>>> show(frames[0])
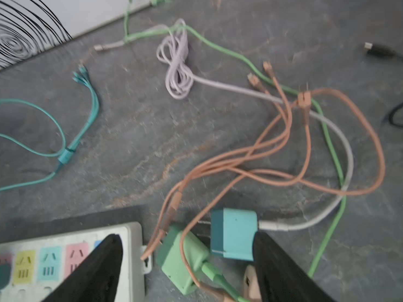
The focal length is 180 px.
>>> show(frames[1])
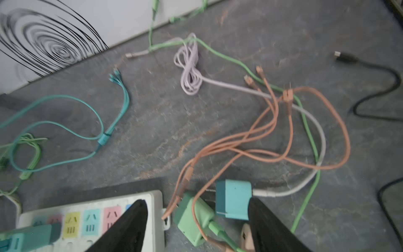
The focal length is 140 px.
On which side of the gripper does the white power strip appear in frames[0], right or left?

Left.

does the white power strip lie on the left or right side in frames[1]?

Left.

